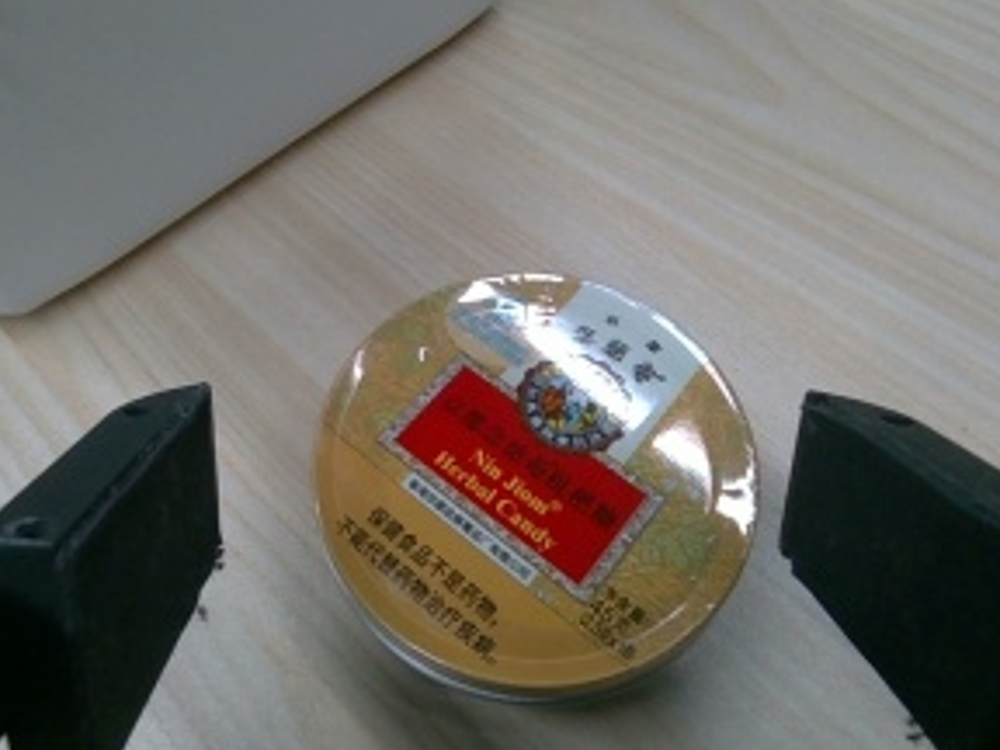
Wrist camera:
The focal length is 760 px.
is the round gold candy tin @ (536,449) over 1 inch wide
(yes/no) Yes
How much distance separates the camera from the round gold candy tin @ (536,449)? Reply in plain English. Maybe 5 inches.
